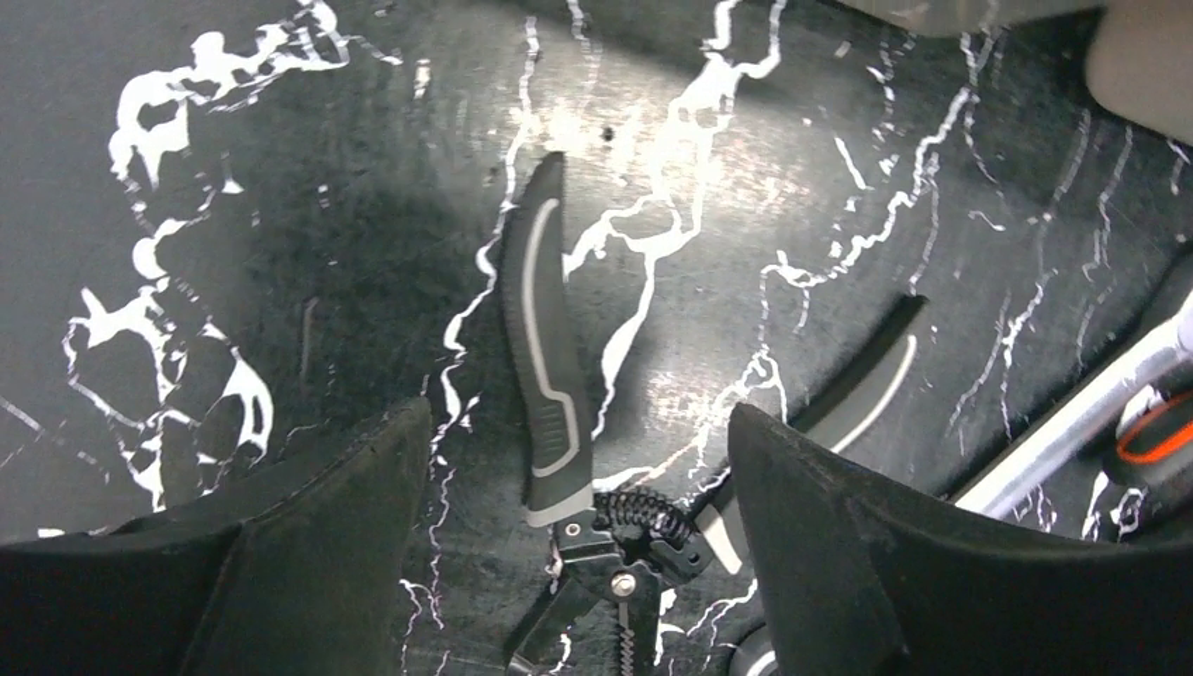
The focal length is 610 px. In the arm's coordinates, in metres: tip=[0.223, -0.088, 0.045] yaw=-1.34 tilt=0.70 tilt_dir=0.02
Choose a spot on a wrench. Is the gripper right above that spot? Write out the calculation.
Wrench: pixel (1157, 352)
Spot straight below the gripper: (563, 391)
Offset right in the image ≈ 0.203 m
Offset up in the image ≈ 0.004 m
Image right, in the arm's axes = (cos(yaw), sin(yaw)) = (cos(-1.34), sin(-1.34)) = (0.229, -0.973)
Image up, in the arm's axes = (-sin(yaw), cos(yaw)) = (0.973, 0.229)
Move = offset right × image right + offset up × image up = 0.203 × (0.229, -0.973) + 0.004 × (0.973, 0.229) = (0.050, -0.197) m
Target = tip + move = (0.223, -0.088) + (0.050, -0.197) = (0.273, -0.285) m
Length of the move = √(0.050² + (-0.197)²) = 0.203 m
Lined up (within 0.02 m)? 0.203 ≥ 0.02, so no
